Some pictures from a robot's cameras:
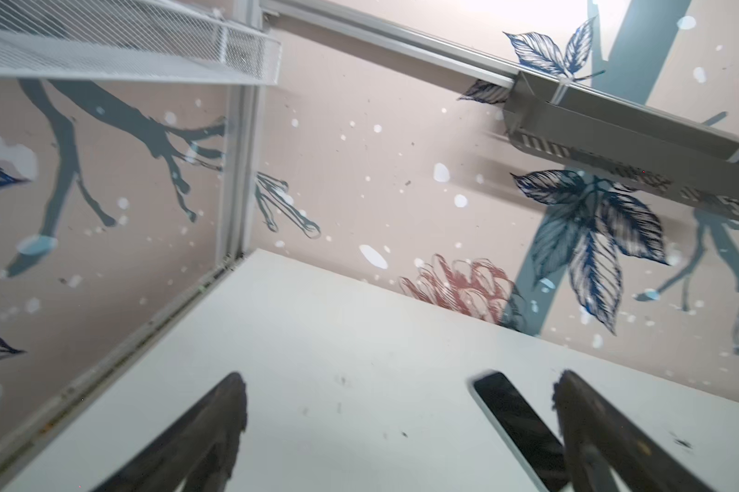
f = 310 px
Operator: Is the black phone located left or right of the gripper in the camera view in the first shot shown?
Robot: Right.
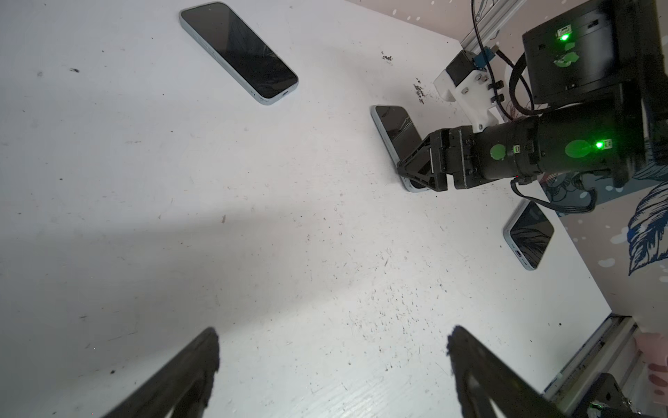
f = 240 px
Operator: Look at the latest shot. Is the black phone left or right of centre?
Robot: Left.
